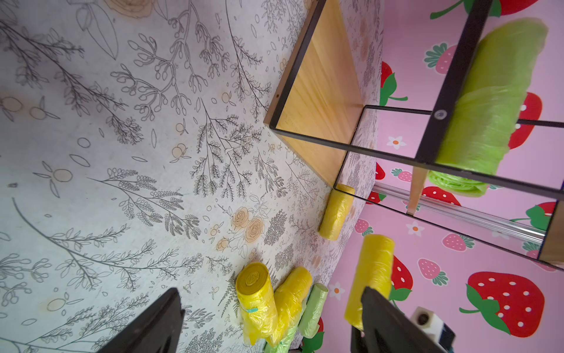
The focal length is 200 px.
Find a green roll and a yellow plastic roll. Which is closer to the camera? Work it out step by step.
Green roll: pixel (308, 326), depth ≈ 57.3 cm
Yellow plastic roll: pixel (253, 286), depth ≈ 27.4 cm
Comparison: 27.4 < 57.3
Closer to the camera: yellow plastic roll
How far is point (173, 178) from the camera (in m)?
0.177
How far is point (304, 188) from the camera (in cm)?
37.7
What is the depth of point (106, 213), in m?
0.146
